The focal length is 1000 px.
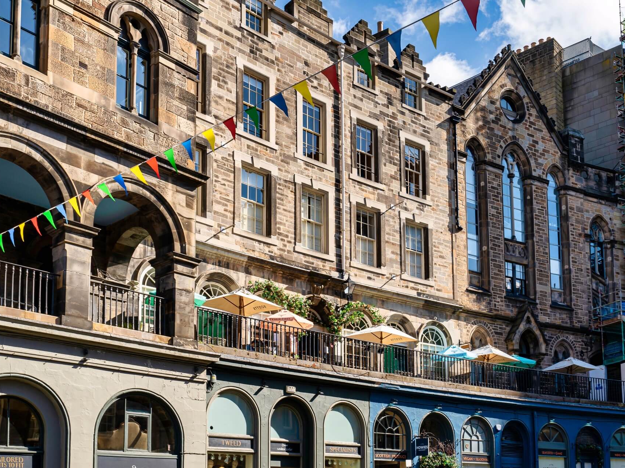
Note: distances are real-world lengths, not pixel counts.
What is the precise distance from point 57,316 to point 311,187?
12551mm

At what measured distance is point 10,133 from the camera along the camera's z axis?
59.7 ft

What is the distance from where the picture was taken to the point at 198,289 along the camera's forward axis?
26.0m

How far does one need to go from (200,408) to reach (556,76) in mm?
30464

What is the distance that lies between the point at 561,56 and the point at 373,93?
17294mm

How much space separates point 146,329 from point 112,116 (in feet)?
15.3

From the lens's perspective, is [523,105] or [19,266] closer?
[19,266]

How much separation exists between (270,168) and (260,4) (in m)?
5.10

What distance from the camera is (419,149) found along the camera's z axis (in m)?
34.2

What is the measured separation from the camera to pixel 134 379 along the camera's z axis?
19.7 metres

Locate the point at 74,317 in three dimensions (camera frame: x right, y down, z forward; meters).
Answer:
(-4.44, 1.56, 18.62)

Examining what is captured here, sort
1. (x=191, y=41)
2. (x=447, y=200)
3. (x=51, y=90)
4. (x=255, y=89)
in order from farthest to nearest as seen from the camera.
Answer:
(x=447, y=200) > (x=255, y=89) > (x=191, y=41) > (x=51, y=90)

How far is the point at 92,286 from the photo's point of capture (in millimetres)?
19865

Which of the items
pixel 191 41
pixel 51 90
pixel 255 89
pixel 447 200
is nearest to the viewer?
pixel 51 90

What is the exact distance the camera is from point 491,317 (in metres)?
35.1

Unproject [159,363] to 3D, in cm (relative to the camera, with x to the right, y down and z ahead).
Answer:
(-312, 264, 2027)

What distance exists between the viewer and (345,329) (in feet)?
97.5

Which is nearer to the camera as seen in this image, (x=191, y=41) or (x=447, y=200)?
(x=191, y=41)

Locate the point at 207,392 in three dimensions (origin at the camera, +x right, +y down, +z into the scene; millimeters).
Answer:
(-2339, 3531, 22136)

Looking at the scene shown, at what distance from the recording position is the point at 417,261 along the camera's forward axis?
33.3 metres

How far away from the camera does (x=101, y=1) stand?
20.6 metres

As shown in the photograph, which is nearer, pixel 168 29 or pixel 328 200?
pixel 168 29

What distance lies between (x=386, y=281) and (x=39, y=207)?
13.3 meters
